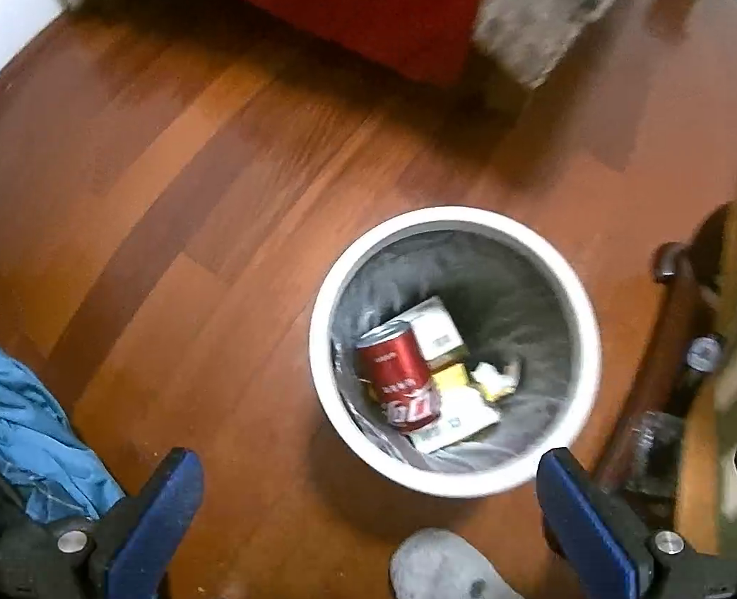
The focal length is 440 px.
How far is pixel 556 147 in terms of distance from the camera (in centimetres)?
75.0

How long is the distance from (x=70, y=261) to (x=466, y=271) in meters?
0.717

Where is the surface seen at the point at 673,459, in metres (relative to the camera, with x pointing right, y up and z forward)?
(0.437, -0.220, 0.475)

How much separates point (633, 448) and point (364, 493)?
15.07 inches

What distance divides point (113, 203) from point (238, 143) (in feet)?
0.900

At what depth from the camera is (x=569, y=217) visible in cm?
69.6

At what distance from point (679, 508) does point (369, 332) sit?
1.182ft

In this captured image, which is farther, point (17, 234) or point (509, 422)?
point (17, 234)

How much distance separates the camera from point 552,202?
70.7 cm

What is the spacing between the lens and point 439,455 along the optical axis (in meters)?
0.447

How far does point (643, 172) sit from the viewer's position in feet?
2.419

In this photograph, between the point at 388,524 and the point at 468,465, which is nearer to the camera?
the point at 468,465

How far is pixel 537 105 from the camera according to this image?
2.591 feet

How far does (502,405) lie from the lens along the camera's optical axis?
47.9 centimetres

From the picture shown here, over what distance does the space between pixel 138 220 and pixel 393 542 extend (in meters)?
0.692

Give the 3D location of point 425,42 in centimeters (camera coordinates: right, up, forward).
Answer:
(9.3, 42.9, 62.4)

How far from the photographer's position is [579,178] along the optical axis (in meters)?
0.727

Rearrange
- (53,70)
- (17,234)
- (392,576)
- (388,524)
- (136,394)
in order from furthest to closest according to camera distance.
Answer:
(53,70) > (17,234) > (136,394) > (388,524) > (392,576)

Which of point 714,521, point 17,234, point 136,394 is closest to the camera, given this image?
point 714,521

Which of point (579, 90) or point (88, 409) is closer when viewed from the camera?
point (88, 409)

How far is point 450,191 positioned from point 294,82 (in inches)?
16.08

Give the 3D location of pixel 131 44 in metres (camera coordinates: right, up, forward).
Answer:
(-0.645, 0.713, 0.911)

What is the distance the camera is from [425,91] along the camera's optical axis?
0.796 metres
